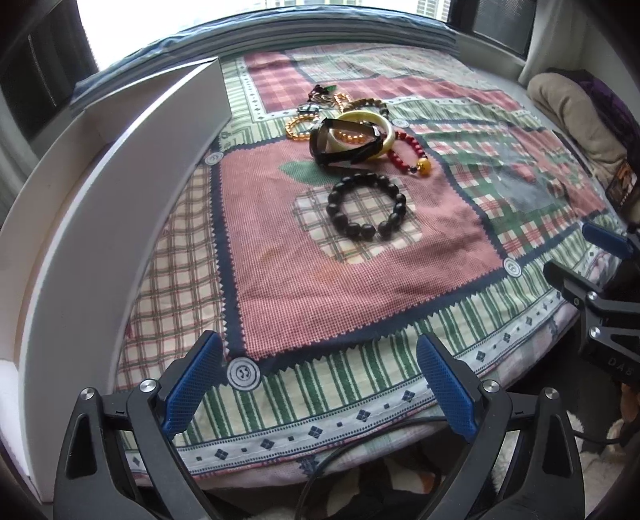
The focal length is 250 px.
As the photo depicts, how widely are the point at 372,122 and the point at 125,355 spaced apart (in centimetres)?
35.8

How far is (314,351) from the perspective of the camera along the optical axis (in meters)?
0.154

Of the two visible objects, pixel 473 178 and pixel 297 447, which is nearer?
pixel 297 447

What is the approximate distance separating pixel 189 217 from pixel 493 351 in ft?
0.970

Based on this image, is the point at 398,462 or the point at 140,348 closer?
the point at 140,348

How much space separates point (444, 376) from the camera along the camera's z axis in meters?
0.080

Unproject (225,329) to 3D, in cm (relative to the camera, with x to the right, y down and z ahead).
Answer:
(-6.5, 4.5, 16.1)

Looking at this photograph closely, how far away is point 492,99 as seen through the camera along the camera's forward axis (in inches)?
14.69

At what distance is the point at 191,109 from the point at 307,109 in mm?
157

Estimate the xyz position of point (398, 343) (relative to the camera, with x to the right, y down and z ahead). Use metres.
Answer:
(0.056, 0.054, 0.160)

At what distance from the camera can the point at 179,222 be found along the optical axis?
20.7 centimetres

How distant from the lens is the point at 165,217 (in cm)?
21.2

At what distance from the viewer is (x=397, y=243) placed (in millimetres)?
190

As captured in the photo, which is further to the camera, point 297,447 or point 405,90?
point 405,90

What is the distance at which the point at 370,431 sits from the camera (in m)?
0.135

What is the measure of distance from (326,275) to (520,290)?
18.4 centimetres

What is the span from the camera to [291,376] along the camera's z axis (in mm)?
148
